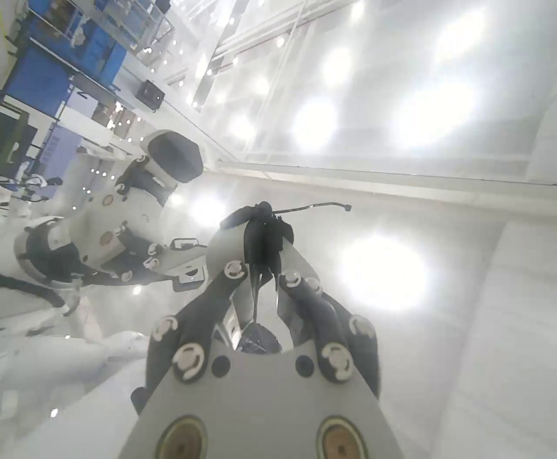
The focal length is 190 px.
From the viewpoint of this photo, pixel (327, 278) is 7.2 ft away.
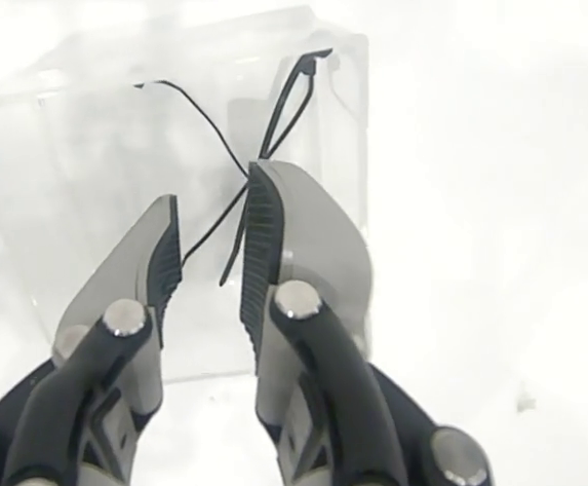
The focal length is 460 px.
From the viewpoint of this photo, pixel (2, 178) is 0.4 ft away.
